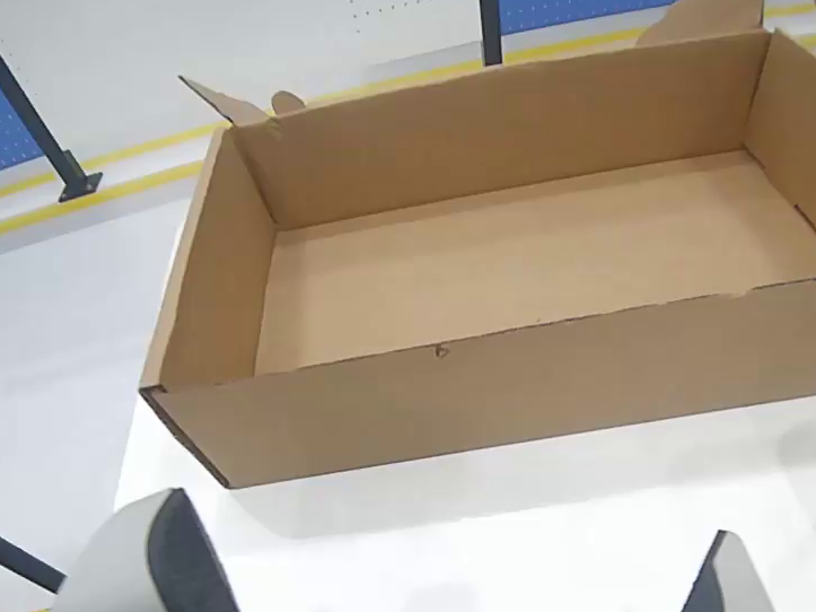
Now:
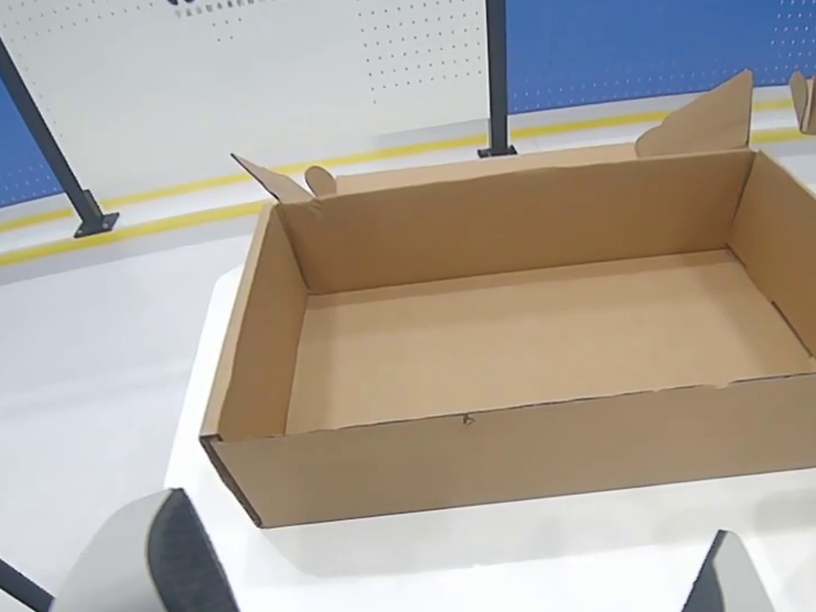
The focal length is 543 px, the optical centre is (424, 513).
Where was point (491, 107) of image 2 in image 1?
[483, 25]
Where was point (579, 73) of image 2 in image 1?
out of view
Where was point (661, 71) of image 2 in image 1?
out of view
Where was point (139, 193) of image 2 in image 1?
[122, 150]
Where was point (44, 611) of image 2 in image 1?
[53, 588]
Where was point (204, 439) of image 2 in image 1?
[145, 392]
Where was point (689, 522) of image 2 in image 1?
[707, 459]
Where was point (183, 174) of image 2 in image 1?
[164, 125]
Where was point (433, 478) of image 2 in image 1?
[411, 422]
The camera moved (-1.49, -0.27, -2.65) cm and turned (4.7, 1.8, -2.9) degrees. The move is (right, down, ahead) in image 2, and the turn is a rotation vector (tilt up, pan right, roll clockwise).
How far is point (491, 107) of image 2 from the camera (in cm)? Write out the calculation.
Match in image 1: (483, 25)
Lens distortion: too large to triangulate
Depth ~ 169.7 cm
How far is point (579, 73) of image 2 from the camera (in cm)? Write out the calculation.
Match in image 1: out of view, so can't triangulate
Depth ~ 166.7 cm
